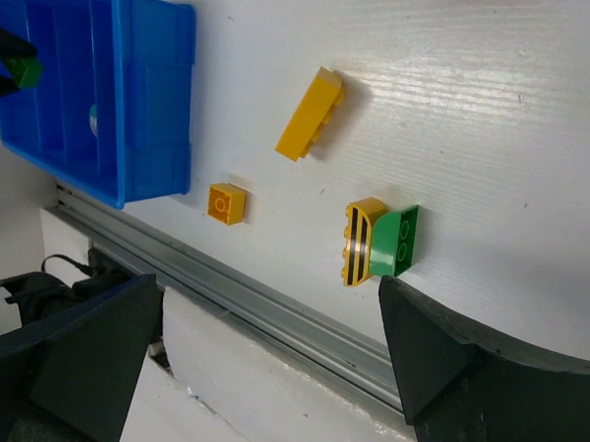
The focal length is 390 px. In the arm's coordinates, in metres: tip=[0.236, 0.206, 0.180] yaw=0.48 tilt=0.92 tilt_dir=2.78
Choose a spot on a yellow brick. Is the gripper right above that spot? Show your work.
Yellow brick: at (325, 93)
Where the gripper would land: (430, 220)
Gap right in the picture ≈ -0.068 m
Gap up in the picture ≈ 0.086 m
Picture right, in the arm's axes = (cos(yaw), sin(yaw)) = (cos(0.48), sin(0.48)) = (0.887, 0.462)
Picture up, in the arm's axes = (-sin(yaw), cos(yaw)) = (-0.462, 0.887)
Move = gap right × picture right + gap up × picture up = -0.068 × (0.887, 0.462) + 0.086 × (-0.462, 0.887) = (-0.100, 0.045) m
New position = tip + move = (0.236, 0.206) + (-0.100, 0.045) = (0.136, 0.251) m
Length of the move = √((-0.100)² + 0.045²) = 0.110 m
Lined up (within 0.02 m)? 0.110 ≥ 0.02, so no
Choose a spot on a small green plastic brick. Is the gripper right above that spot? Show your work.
Small green plastic brick: at (395, 227)
Where the gripper would land: (430, 220)
Gap right in the picture ≈ -0.011 m
Gap up in the picture ≈ -0.001 m
Picture right, in the arm's axes = (cos(yaw), sin(yaw)) = (cos(0.48), sin(0.48)) = (0.887, 0.462)
Picture up, in the arm's axes = (-sin(yaw), cos(yaw)) = (-0.462, 0.887)
Move = gap right × picture right + gap up × picture up = -0.011 × (0.887, 0.462) + (-0.001) × (-0.462, 0.887) = (-0.009, -0.006) m
New position = tip + move = (0.236, 0.206) + (-0.009, -0.006) = (0.227, 0.200) m
Length of the move = √((-0.009)² + (-0.006)²) = 0.011 m
Lined up (within 0.02 m)? 0.011 < 0.02, so yes
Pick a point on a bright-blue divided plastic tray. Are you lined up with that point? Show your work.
Bright-blue divided plastic tray: at (119, 56)
Where the gripper would land: (430, 220)
Gap right in the picture ≈ -0.236 m
Gap up in the picture ≈ 0.122 m
Picture right, in the arm's axes = (cos(yaw), sin(yaw)) = (cos(0.48), sin(0.48)) = (0.887, 0.462)
Picture up, in the arm's axes = (-sin(yaw), cos(yaw)) = (-0.462, 0.887)
Move = gap right × picture right + gap up × picture up = -0.236 × (0.887, 0.462) + 0.122 × (-0.462, 0.887) = (-0.266, -0.001) m
New position = tip + move = (0.236, 0.206) + (-0.266, -0.001) = (-0.030, 0.205) m
Length of the move = √((-0.266)² + (-0.001)²) = 0.266 m
Lined up (within 0.02 m)? 0.266 ≥ 0.02, so no
